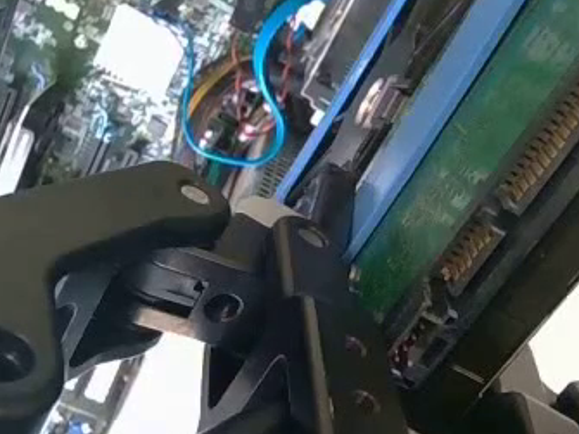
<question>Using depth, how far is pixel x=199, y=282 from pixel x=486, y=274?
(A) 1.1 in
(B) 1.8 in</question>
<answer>(B) 1.8 in</answer>
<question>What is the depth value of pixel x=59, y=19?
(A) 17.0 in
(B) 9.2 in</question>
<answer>(A) 17.0 in</answer>
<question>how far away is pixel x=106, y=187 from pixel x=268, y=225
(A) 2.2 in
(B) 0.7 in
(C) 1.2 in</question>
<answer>(C) 1.2 in</answer>
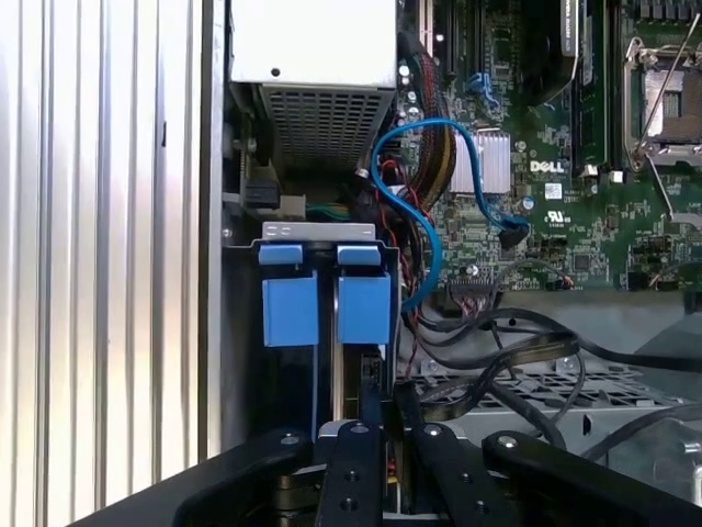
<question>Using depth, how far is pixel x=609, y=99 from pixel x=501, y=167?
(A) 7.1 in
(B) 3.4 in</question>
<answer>(B) 3.4 in</answer>
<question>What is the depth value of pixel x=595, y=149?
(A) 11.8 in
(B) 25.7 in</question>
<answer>(A) 11.8 in</answer>
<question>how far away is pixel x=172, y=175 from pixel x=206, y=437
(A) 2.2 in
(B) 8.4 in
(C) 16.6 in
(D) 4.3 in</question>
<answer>(B) 8.4 in</answer>
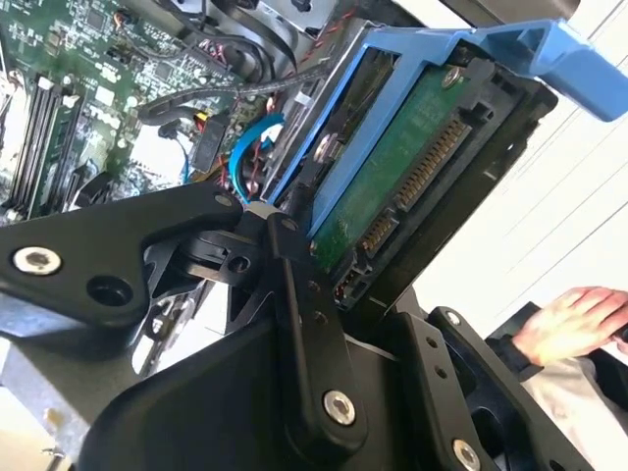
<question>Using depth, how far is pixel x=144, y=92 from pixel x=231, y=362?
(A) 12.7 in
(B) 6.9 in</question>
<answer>(A) 12.7 in</answer>
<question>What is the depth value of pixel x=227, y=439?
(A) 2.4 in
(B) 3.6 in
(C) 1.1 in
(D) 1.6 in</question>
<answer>(A) 2.4 in</answer>
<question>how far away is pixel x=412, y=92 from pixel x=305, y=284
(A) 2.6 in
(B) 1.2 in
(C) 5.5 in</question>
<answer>(A) 2.6 in</answer>
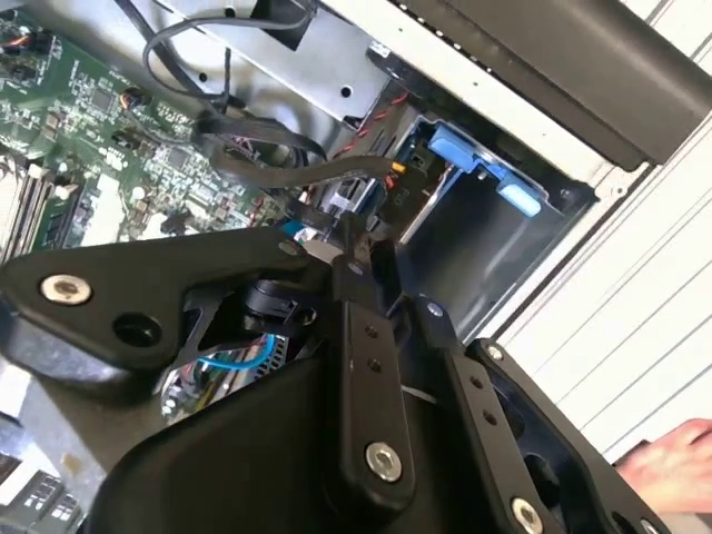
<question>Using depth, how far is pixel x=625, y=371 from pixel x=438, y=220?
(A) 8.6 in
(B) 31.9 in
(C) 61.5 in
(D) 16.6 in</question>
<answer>(A) 8.6 in</answer>
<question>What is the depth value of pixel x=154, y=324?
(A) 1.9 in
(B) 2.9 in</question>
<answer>(B) 2.9 in</answer>
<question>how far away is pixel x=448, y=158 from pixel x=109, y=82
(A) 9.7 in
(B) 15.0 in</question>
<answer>(A) 9.7 in</answer>
